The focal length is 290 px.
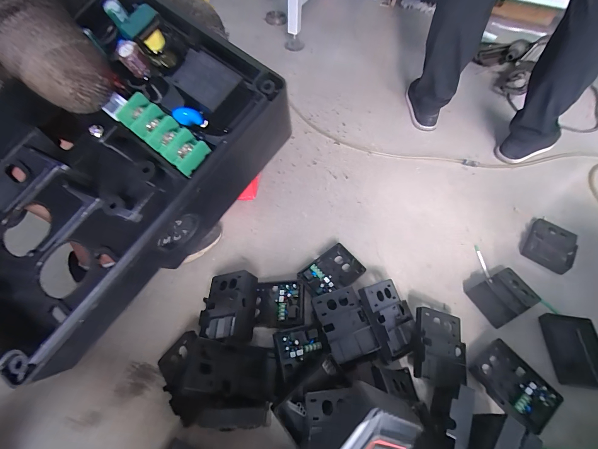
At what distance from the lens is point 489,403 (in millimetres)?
510

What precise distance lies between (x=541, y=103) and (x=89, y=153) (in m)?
0.884

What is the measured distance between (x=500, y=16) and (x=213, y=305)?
1.434m

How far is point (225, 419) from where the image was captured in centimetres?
39.8

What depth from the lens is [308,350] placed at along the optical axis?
519mm

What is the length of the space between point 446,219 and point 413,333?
311mm

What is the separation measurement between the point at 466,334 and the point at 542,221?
353 mm

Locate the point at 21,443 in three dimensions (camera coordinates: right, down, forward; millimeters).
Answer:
(-436, 342, 460)

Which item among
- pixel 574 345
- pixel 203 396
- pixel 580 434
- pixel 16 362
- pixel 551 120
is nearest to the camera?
pixel 16 362

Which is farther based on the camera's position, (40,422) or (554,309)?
(554,309)

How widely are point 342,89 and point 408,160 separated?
312mm

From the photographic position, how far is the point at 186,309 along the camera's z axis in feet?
1.920

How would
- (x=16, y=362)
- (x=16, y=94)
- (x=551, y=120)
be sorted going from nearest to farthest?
(x=16, y=362), (x=16, y=94), (x=551, y=120)

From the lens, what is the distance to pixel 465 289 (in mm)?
613

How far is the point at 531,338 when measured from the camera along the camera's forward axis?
562 millimetres

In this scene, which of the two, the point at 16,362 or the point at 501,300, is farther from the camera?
the point at 501,300

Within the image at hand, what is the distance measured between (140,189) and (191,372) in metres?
0.434

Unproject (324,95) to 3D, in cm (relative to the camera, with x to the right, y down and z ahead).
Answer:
(8.2, -41.2, 93.7)

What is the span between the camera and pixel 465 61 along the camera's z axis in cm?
72.7

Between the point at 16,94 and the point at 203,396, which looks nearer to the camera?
the point at 16,94

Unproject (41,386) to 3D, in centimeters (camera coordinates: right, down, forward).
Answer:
(-44.2, 27.7, 50.4)

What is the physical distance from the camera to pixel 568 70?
1.976 feet

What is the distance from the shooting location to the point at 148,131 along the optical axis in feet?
0.323
